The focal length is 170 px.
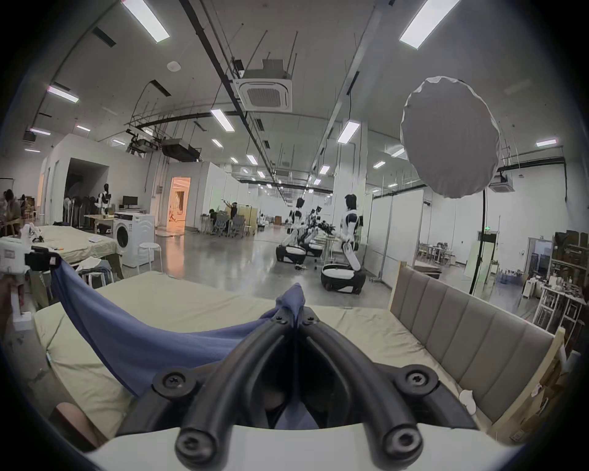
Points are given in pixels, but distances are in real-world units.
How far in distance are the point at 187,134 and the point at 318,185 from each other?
23.475ft

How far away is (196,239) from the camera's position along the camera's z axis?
5541 mm

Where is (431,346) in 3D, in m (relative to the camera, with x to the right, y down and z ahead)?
(0.696, 0.560, 0.585)

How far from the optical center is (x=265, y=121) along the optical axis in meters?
6.651

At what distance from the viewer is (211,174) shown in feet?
23.205

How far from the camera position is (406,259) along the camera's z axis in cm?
254.3

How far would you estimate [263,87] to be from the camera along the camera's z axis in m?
2.303

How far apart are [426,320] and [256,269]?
3.144 metres

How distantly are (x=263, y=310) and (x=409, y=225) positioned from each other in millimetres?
2699

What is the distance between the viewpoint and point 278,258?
4.210 metres

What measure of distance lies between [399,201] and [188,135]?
359.74 inches

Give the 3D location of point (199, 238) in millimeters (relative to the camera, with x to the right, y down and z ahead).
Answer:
(-3505, 88, 5835)

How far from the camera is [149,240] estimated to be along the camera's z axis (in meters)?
2.361

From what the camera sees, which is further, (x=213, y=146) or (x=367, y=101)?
(x=213, y=146)

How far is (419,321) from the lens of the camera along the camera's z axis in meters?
0.747

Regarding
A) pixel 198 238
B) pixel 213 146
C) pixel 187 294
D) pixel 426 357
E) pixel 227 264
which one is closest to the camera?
pixel 426 357

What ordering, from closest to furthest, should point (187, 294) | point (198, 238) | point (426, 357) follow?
point (426, 357), point (187, 294), point (198, 238)

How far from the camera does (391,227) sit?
315.4cm

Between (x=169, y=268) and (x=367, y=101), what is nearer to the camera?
(x=169, y=268)

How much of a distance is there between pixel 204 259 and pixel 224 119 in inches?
140.78

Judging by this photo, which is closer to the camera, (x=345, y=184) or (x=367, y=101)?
(x=367, y=101)

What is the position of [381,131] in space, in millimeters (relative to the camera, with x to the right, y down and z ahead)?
(3686, -4422, 5987)

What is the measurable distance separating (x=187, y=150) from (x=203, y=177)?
55.48 inches
